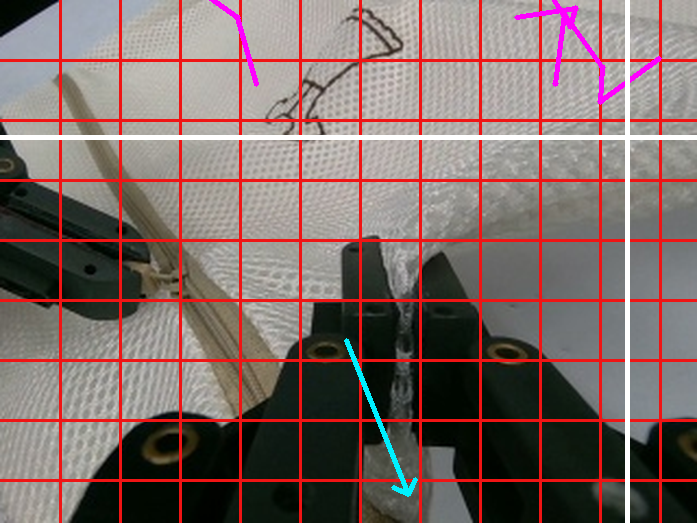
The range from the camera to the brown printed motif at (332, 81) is 9 inches.
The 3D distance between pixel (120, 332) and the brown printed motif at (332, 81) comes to 6 inches.
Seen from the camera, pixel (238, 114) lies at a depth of 10 inches.
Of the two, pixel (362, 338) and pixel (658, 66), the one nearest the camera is pixel (362, 338).
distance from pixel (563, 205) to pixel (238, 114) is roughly 8 inches
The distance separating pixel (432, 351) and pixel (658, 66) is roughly 6 inches.
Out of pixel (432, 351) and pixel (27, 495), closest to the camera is pixel (432, 351).
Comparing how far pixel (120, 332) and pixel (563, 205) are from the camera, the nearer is pixel (563, 205).
